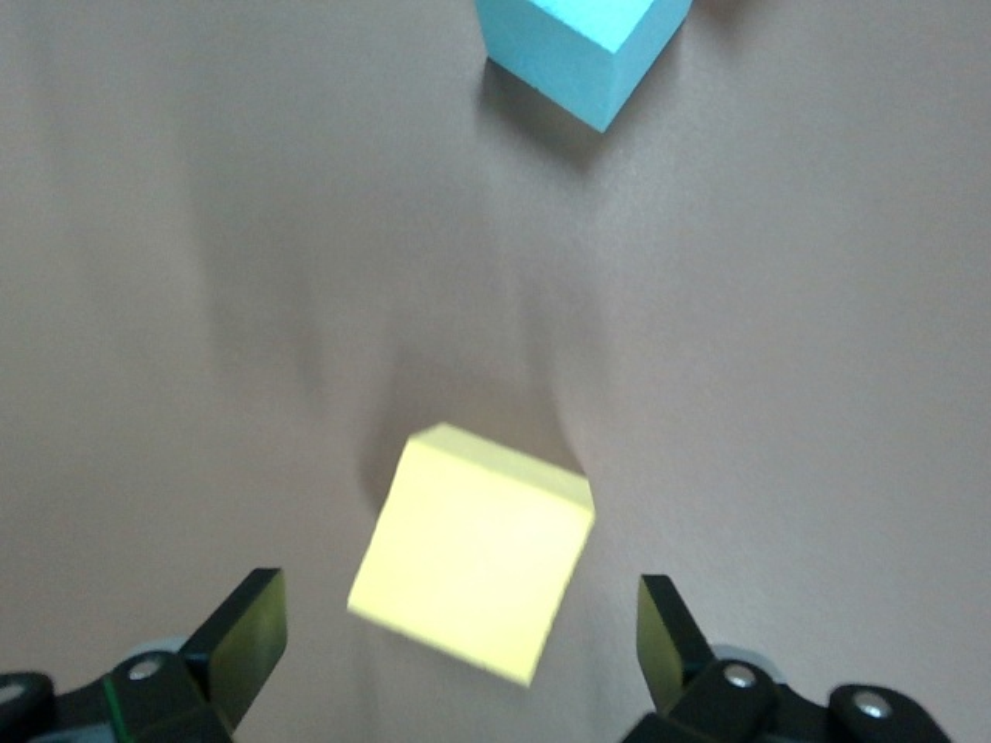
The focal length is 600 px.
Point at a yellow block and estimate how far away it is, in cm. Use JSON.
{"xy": [483, 527], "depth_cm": 19.2}
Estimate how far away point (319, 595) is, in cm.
25.7
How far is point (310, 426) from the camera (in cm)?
25.6
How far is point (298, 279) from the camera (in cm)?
25.5
